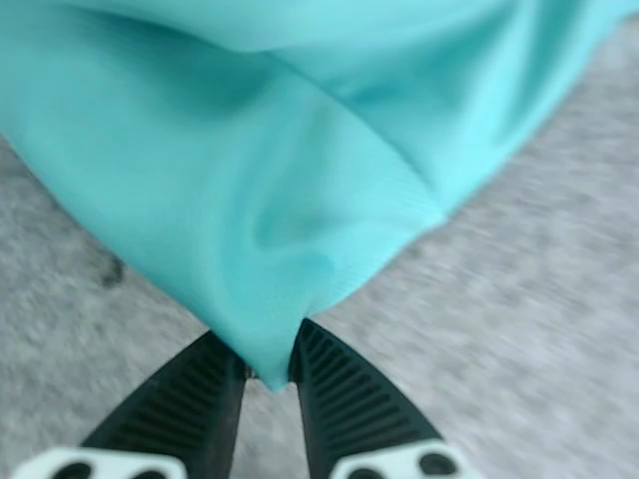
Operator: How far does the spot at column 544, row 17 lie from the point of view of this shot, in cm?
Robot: 10.9 centimeters
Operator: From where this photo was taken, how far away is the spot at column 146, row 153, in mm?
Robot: 117 millimeters
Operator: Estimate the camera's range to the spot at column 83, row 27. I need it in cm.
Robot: 11.3 centimeters
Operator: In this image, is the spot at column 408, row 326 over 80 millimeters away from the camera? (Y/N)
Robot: Y
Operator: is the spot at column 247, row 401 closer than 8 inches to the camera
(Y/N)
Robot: Y
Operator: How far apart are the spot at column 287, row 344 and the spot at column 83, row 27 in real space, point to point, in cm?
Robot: 9.5 centimeters
